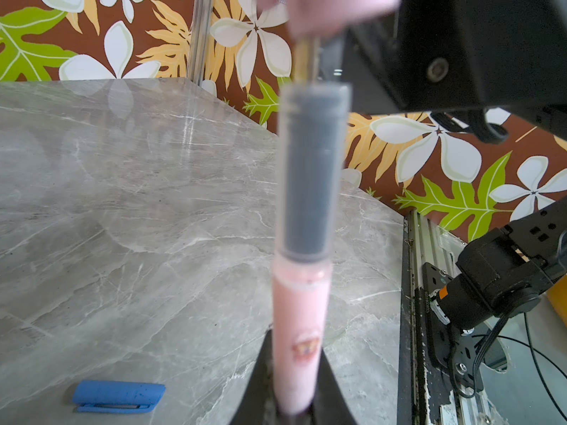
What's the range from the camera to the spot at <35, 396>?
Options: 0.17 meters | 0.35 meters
0.17 meters
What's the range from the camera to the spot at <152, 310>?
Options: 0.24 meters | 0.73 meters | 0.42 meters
0.24 meters
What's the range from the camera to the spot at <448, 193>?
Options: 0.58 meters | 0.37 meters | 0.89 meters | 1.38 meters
0.58 meters
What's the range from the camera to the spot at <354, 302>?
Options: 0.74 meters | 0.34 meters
0.34 meters
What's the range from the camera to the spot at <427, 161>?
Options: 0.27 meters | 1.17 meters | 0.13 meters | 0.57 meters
0.57 meters
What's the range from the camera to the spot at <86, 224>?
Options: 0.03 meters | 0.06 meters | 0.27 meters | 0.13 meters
0.27 meters
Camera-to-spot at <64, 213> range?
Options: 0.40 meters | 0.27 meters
0.27 meters
